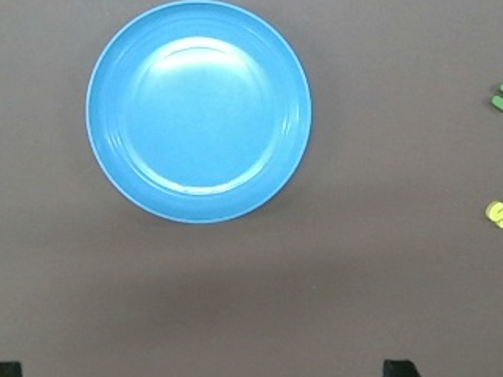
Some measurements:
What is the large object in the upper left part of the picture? A blue plate
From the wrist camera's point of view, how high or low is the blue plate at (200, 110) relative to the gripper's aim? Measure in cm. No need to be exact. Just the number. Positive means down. -6
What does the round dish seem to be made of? It seems to be made of plastic.
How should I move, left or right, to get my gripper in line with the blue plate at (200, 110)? left
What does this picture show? A round blue plate lies on a plain grey-brown surface, with small green and yellow objects partly visible at the right edge and dark gripper tips at the bottom.
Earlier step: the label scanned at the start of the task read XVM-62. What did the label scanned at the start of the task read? The label read XVM-62.
